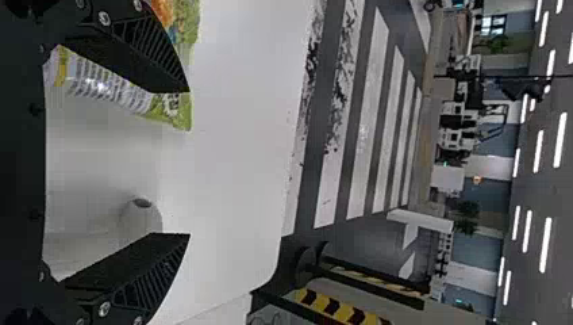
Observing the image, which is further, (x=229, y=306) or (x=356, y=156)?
(x=356, y=156)

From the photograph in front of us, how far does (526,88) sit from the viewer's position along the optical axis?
508.6cm

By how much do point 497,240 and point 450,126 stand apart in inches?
262.93

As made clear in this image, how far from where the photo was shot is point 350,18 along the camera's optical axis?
2523mm

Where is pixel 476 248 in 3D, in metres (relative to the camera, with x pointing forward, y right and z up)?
(12.040, 7.659, -3.606)

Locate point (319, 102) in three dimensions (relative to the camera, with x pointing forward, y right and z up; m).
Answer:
(2.236, 0.217, 0.448)

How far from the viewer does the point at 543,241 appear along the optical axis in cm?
657.5

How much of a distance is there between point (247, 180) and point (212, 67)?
7.03 inches

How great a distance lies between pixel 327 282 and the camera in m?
2.443

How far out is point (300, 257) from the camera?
7.261 feet

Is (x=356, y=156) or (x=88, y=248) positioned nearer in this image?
(x=88, y=248)

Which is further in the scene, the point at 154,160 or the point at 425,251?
the point at 425,251

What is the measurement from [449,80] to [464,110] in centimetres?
280.4

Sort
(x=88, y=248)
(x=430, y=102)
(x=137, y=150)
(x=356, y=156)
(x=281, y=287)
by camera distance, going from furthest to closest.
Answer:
(x=430, y=102) → (x=356, y=156) → (x=281, y=287) → (x=137, y=150) → (x=88, y=248)

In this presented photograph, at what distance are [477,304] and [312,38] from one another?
546.34 inches

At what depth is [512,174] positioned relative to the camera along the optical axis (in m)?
11.650

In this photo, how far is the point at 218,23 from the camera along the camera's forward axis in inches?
15.02

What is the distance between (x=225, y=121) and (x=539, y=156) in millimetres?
10520

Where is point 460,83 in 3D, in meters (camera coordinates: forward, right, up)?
(8.049, 4.666, 2.151)

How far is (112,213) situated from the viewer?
11.52 inches

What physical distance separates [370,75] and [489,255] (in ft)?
39.996

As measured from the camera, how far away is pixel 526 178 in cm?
950.5

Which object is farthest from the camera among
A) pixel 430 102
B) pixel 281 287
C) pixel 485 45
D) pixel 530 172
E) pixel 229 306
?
pixel 485 45
